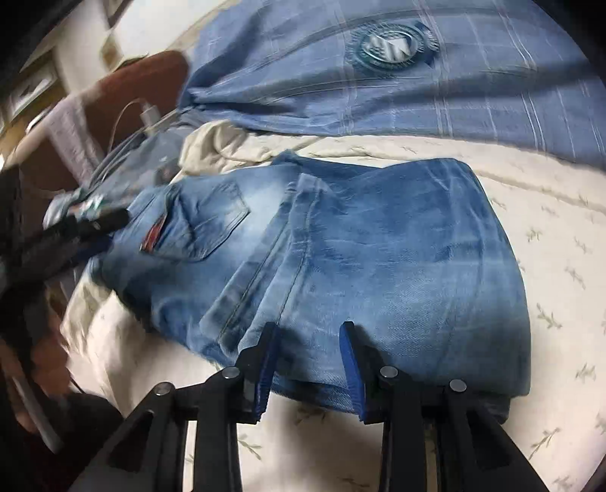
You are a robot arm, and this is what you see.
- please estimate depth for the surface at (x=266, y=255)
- 16.5 centimetres
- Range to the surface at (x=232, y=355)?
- 12.6 centimetres
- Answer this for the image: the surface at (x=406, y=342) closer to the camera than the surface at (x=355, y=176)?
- yep
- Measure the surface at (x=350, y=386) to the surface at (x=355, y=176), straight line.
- 16.5 centimetres
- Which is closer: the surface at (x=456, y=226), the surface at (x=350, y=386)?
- the surface at (x=350, y=386)
